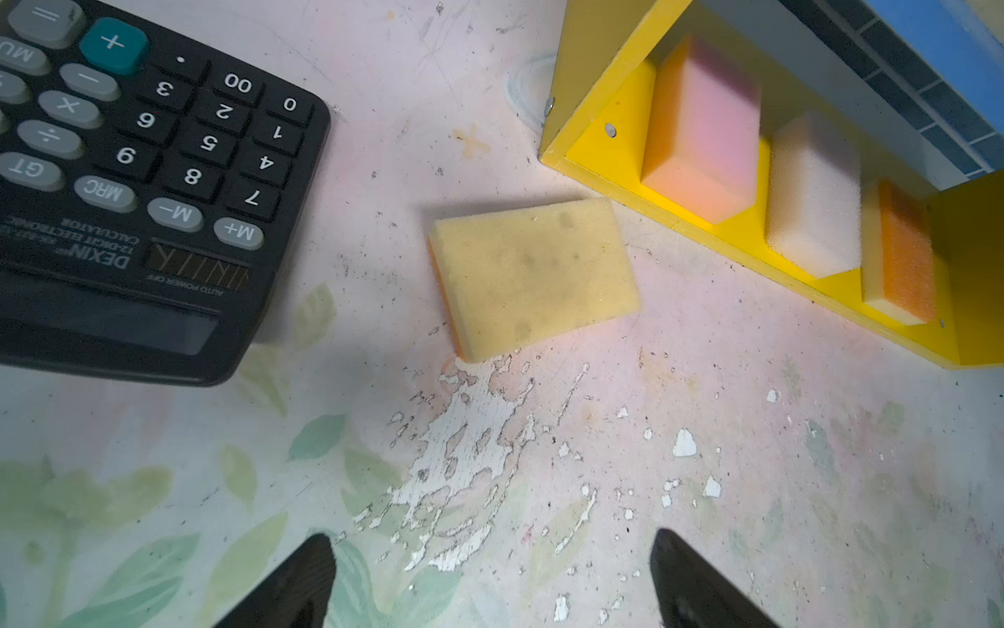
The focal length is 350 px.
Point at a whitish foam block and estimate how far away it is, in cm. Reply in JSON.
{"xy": [816, 191], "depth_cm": 26.8}
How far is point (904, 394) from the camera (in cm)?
34.4
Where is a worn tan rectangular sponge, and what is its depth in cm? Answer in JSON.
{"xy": [535, 278], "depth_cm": 19.3}
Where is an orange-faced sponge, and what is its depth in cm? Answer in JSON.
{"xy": [904, 255], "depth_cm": 31.5}
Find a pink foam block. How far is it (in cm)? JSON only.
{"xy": [700, 125], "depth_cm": 22.6}
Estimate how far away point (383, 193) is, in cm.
19.1
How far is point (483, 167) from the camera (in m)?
0.22
